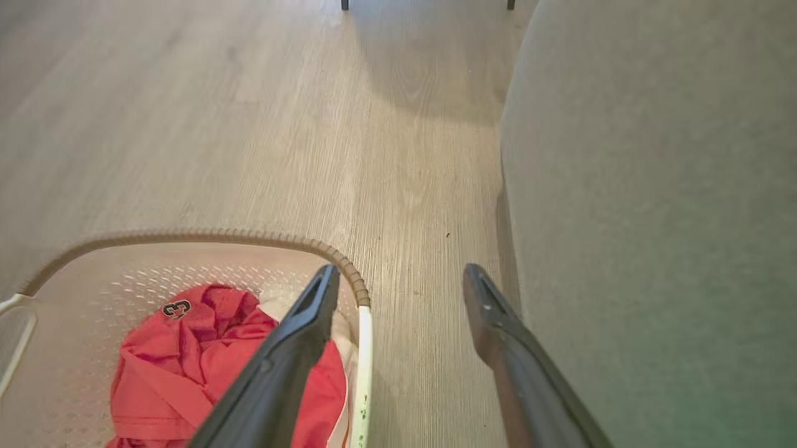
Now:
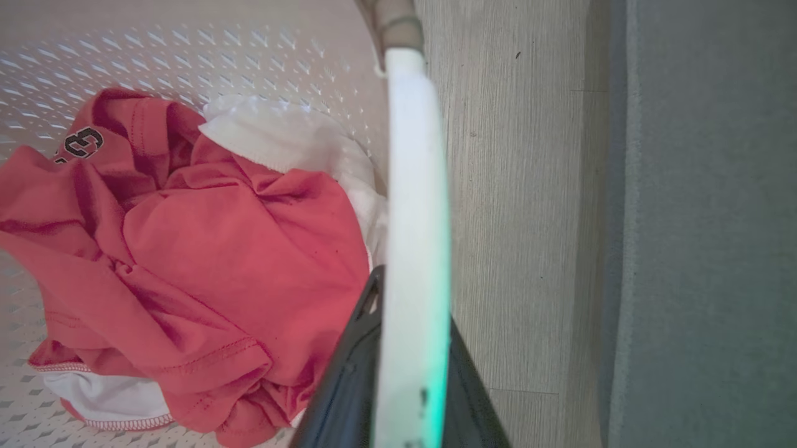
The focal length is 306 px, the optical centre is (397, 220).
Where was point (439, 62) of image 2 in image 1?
[389, 237]
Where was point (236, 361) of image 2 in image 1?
out of view
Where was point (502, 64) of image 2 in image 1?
[436, 239]
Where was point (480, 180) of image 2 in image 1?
[423, 334]
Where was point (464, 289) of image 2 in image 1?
out of view
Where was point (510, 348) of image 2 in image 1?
out of view
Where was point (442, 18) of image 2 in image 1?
[391, 206]
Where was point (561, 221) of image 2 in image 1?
hidden
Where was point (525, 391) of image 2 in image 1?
out of view
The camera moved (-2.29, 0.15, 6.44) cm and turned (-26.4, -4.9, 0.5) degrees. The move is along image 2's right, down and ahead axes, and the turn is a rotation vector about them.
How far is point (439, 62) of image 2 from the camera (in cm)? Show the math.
In image 1: (389, 237)
Lens distortion: small
Without the rotation = (389, 237) rotated by (26.4, 4.9, -0.5) degrees = (416, 88)
Disparity in y = 88 - 62 = 26 px
Pixels from centre = 88 - 220 = -132 px
Depth = (focal length × move down - pixels from centre × move ahead) / disparity = (306 × 0.15 - (-132) × 6.44) / 26 = (45.9 - (-850.08)) / 26 = 895.98 / 26 = 34.5 cm
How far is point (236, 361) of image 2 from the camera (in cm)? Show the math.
In image 1: out of view, so can't triangulate
Estimated depth ≈ 15.0 cm
